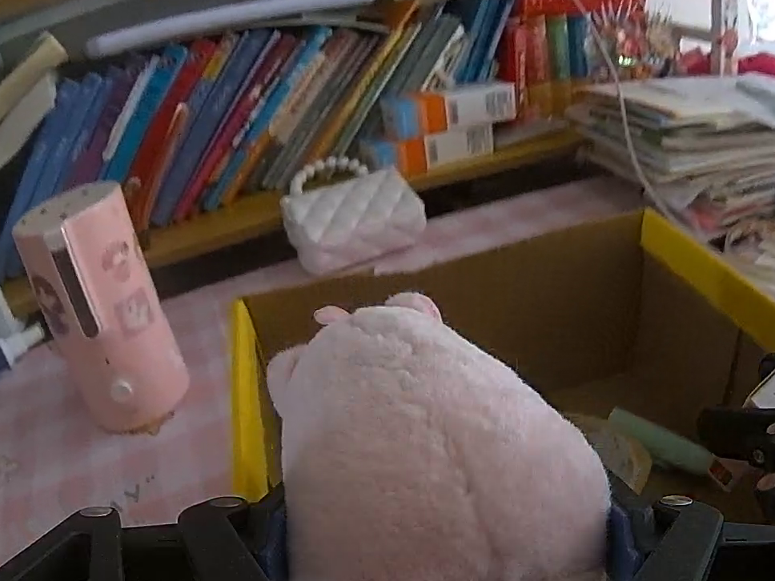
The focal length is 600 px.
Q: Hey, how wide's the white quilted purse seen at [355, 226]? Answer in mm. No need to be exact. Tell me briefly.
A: Approximately 126 millimeters.
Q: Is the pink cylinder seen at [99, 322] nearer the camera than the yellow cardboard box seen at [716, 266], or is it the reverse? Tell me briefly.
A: The yellow cardboard box.
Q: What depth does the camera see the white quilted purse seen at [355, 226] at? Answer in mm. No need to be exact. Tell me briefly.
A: That's 531 millimeters.
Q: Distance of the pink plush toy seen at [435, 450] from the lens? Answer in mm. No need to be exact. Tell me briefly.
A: Looks like 110 millimeters.
